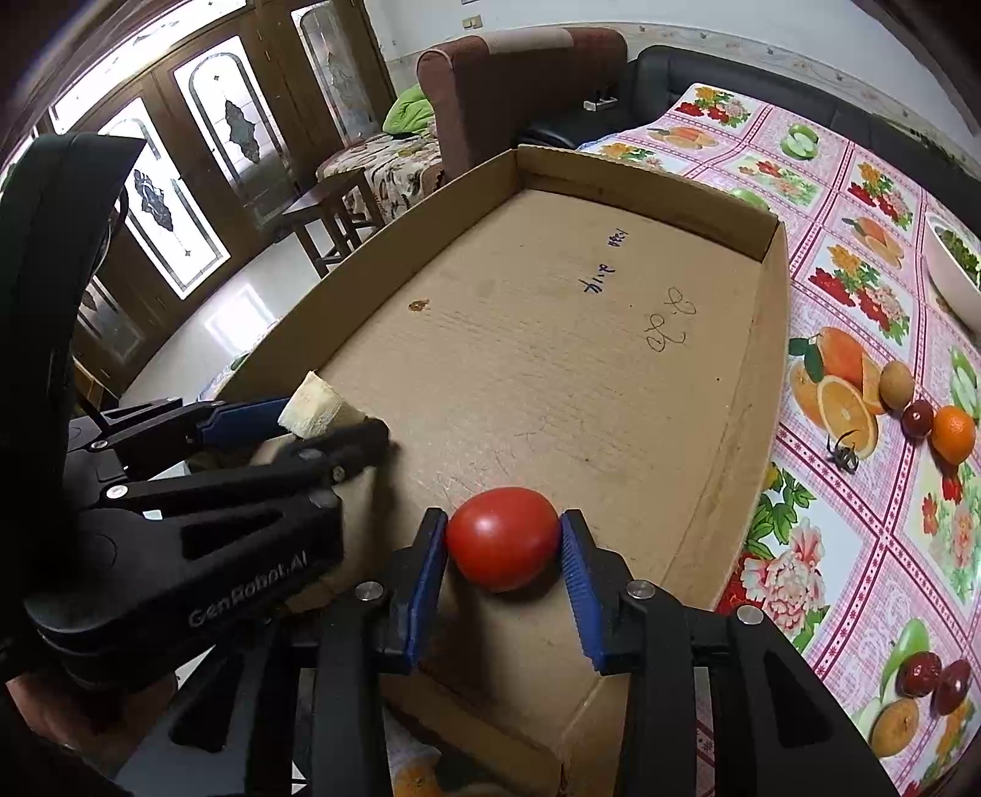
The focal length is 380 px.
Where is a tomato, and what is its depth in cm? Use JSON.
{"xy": [503, 539], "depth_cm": 10.3}
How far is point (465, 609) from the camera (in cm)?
11.9
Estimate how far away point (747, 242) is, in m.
0.19
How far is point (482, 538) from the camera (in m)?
0.10
